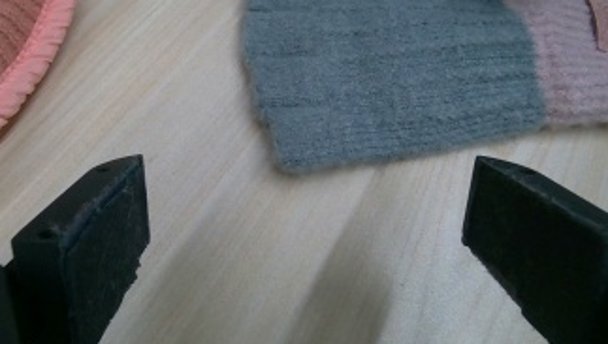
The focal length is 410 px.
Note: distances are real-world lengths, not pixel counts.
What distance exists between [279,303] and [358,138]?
0.058m

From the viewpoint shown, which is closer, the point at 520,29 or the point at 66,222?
the point at 66,222

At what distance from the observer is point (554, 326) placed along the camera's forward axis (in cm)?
7.4

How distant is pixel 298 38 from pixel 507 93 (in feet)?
0.255

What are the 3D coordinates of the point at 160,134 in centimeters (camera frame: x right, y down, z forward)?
(-4.8, -1.3, 13.4)

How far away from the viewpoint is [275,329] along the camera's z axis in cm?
11.6

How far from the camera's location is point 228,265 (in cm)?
12.0

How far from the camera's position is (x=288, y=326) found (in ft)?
0.383

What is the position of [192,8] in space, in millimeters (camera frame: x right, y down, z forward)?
(-45, -66, 159)

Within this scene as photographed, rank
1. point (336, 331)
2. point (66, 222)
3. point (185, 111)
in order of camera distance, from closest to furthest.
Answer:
point (66, 222) → point (336, 331) → point (185, 111)

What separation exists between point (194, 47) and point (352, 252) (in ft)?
0.310

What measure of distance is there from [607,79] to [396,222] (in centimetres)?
10.0

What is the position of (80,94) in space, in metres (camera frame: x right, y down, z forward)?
(-0.078, -0.027, 0.134)

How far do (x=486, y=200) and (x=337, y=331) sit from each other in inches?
2.24

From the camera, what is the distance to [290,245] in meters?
0.126

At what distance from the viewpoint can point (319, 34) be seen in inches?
5.93

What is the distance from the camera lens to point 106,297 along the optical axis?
71 millimetres

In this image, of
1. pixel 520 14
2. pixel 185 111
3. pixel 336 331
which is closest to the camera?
pixel 336 331

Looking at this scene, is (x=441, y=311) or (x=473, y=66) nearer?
(x=441, y=311)

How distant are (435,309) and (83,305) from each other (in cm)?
9.9

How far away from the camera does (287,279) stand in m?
0.122

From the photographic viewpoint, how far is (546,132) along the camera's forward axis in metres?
0.162

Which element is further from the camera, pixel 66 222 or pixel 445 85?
pixel 445 85
